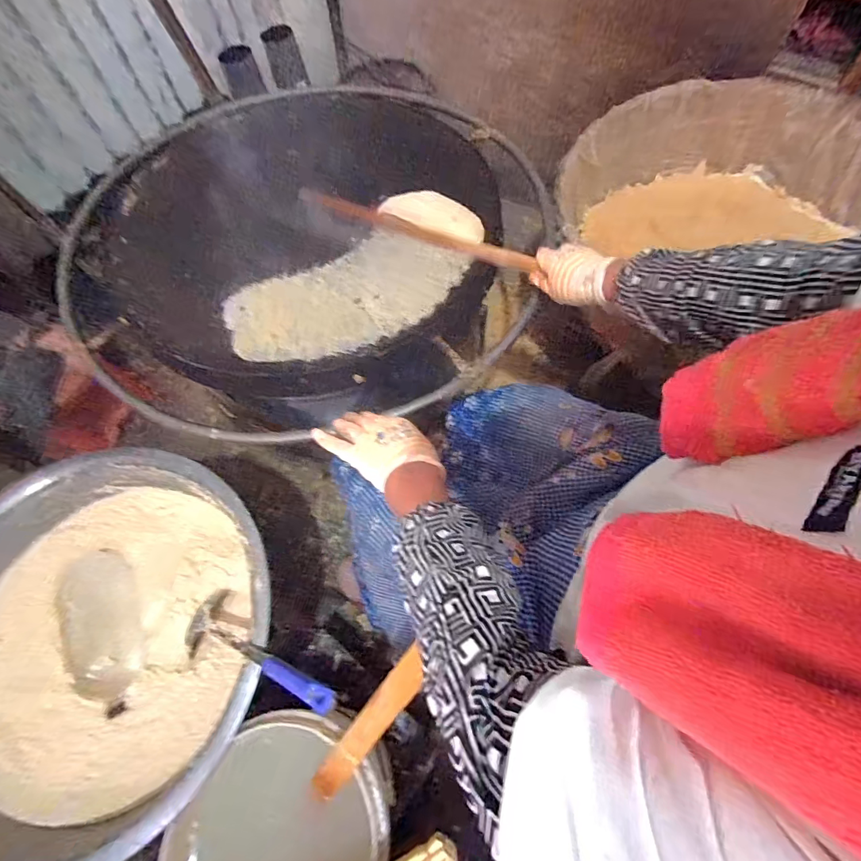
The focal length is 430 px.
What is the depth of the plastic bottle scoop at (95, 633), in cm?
65.2
